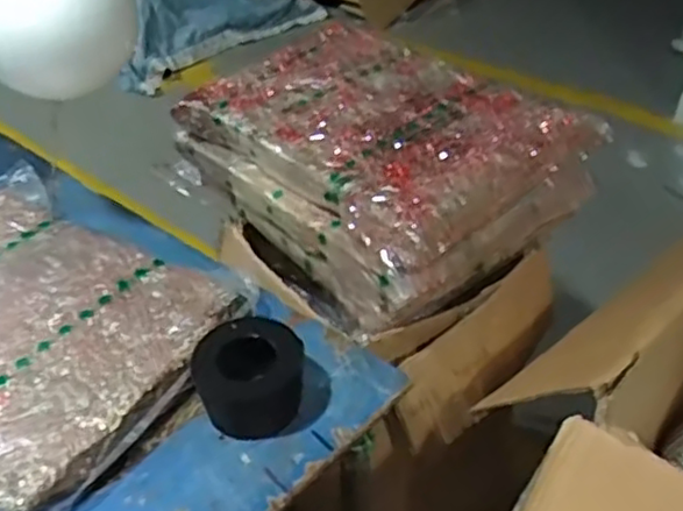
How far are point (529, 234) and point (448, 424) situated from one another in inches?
11.79

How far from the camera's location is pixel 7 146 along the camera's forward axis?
1.413 meters

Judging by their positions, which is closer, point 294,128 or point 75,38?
point 75,38

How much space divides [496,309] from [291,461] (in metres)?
0.439

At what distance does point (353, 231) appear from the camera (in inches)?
38.09

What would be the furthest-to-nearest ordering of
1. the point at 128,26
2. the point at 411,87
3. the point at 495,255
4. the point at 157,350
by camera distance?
the point at 411,87 > the point at 495,255 > the point at 128,26 > the point at 157,350

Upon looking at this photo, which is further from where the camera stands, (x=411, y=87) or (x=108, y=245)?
(x=411, y=87)

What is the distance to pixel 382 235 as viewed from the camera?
0.932 m

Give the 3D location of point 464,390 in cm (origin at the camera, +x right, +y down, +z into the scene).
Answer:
(17.5, 19.2, 109.0)

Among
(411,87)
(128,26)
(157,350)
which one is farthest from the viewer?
(411,87)

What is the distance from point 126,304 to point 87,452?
0.700 ft

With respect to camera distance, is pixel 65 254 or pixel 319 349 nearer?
pixel 319 349

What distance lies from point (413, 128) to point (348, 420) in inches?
17.97

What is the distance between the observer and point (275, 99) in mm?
1202

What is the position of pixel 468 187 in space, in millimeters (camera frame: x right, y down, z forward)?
(164, -87, 987)

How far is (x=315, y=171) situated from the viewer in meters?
1.029

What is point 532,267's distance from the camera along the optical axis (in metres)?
1.152

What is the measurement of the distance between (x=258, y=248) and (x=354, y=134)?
27.0cm

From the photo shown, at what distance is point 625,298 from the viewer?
1.388m

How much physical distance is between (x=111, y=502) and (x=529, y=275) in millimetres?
680

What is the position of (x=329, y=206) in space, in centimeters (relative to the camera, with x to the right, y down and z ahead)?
(-1.5, -6.5, 101.3)

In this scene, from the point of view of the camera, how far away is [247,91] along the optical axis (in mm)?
1222

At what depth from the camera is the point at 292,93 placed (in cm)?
120.7
